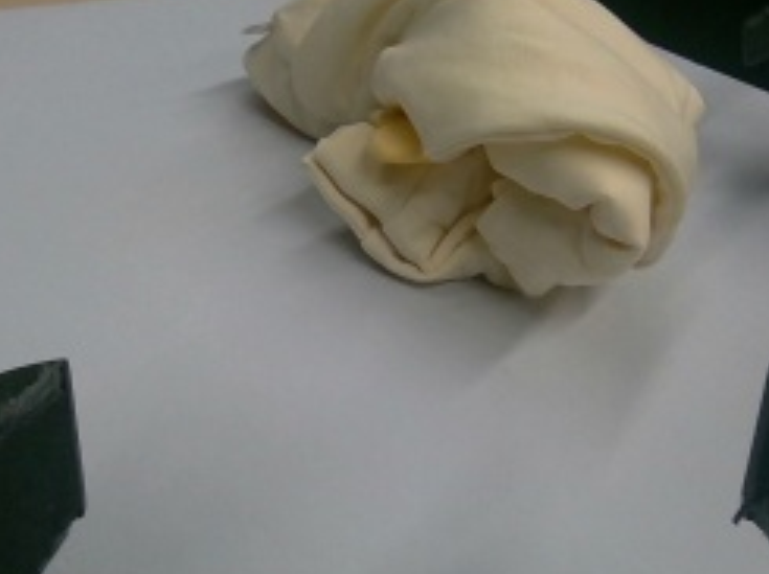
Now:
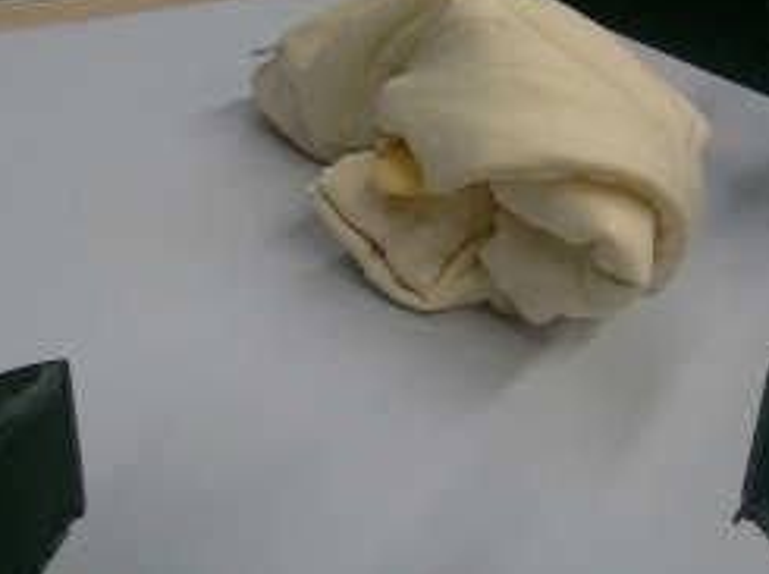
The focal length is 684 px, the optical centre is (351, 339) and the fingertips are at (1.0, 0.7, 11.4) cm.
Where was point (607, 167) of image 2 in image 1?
[605, 129]
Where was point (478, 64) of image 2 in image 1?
[475, 29]
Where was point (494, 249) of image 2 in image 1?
[490, 218]
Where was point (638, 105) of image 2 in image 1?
[634, 71]
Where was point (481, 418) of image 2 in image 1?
[478, 394]
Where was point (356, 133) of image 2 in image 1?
[350, 108]
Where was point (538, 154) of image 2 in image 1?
[536, 116]
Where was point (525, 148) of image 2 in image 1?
[524, 111]
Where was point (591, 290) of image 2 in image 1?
[589, 256]
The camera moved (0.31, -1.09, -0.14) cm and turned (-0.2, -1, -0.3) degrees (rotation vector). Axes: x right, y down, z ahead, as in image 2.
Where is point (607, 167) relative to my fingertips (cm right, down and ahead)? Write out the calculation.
Match in image 1: (605, 129)
Lens distortion: small
Corrected for the turn = (605, 129) rotated by (0.2, 1, 0.3) degrees = (620, 126)
Parallax in y = 126 - 167 = -41 px
Pixels from centre = 126 - 339 = -213 px
Depth = (focal length · move down - pixels from centre · move ahead) / parallax = (684 · (-1.09) - (-213) · (-0.14)) / (-41) = (-745.56 - 29.82) / (-41) = -775.38 / (-41) = 18.9 cm
Right of the camera = (x - centre x) · depth / focal length = (607 - 351) · 18.9 / 684 = 7.1 cm
Down from the camera = (y - centre y) · depth / focal length = (167 - 339) · 18.9 / 684 = -4.8 cm
From the fingertips = (right, down, depth) - fingertips = (7.1, -4.8, 18.9) - (1.0, 0.7, 11.4) = (6.1, -5.5, 7.5) cm
Would closing now pinch that exact spot? no
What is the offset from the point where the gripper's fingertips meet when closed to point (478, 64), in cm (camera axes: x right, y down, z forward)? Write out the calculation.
Match in image 1: (475, 29)
Lens distortion: small
Corrected for the turn = (475, 29) rotated by (0.2, 1, 0.3) degrees = (489, 26)
Parallax in y = 26 - 64 = -38 px
Pixels from centre = 26 - 339 = -313 px
Depth = (focal length · move down - pixels from centre · move ahead) / parallax = (684 · (-1.09) - (-313) · (-0.14)) / (-38) = (-745.56 - 43.82) / (-38) = -789.38 / (-38) = 20.8 cm
Right of the camera = (x - centre x) · depth / focal length = (478 - 351) · 20.8 / 684 = 3.9 cm
Down from the camera = (y - centre y) · depth / focal length = (64 - 339) · 20.8 / 684 = -8.4 cm
From the fingertips = (right, down, depth) - fingertips = (3.9, -8.4, 20.8) - (1.0, 0.7, 11.4) = (2.9, -9.1, 9.4) cm
Would closing now pinch that exact spot? no
